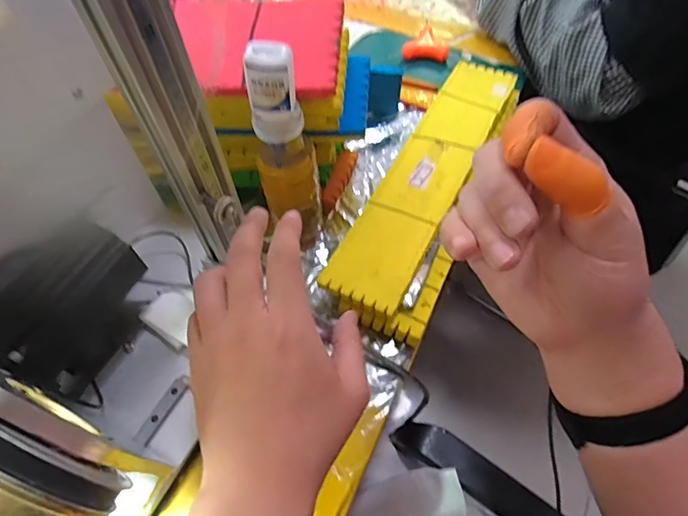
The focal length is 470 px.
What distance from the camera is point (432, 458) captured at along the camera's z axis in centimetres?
49.6

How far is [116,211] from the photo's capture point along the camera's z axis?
0.463 meters

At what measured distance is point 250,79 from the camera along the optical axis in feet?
1.110

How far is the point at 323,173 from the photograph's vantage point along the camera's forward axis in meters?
0.522

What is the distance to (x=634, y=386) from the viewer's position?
0.869 ft

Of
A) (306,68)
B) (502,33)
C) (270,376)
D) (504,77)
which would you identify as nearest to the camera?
(270,376)

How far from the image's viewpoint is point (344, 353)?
11.73 inches

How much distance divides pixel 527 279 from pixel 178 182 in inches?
9.06

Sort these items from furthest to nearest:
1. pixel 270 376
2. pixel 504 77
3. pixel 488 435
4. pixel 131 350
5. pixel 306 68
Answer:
pixel 488 435, pixel 504 77, pixel 131 350, pixel 306 68, pixel 270 376

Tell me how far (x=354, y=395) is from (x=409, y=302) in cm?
16.3

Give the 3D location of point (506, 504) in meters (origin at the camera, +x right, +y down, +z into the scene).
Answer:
(0.166, 0.252, 0.480)

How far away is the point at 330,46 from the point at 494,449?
37.71 inches

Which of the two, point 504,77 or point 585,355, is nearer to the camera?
point 585,355

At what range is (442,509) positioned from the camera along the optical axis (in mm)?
460

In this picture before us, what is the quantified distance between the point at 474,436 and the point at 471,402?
0.256 feet

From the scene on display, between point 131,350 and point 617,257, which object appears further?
point 131,350

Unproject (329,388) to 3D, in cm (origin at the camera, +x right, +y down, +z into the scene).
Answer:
(-0.8, 7.3, 26.2)

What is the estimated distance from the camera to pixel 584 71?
55.4cm

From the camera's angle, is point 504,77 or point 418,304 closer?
point 418,304

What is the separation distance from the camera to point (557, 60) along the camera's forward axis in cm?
57.4

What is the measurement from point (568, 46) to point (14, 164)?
1.878 ft

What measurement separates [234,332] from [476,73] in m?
0.463

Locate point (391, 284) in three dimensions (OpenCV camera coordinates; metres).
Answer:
(0.042, 0.023, 0.414)
